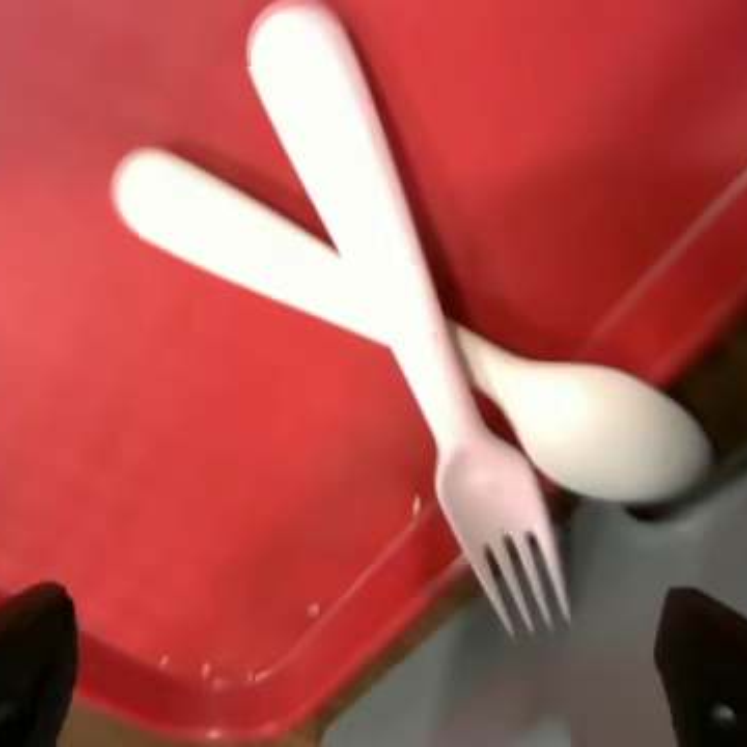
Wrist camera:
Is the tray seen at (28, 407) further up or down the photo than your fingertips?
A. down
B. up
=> B
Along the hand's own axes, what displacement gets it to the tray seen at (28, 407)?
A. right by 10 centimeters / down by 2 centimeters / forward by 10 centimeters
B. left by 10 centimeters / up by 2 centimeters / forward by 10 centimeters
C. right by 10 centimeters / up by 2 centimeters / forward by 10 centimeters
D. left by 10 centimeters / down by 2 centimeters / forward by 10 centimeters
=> D
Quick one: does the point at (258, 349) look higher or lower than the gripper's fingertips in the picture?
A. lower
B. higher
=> B
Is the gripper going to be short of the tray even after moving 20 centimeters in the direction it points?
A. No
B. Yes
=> A
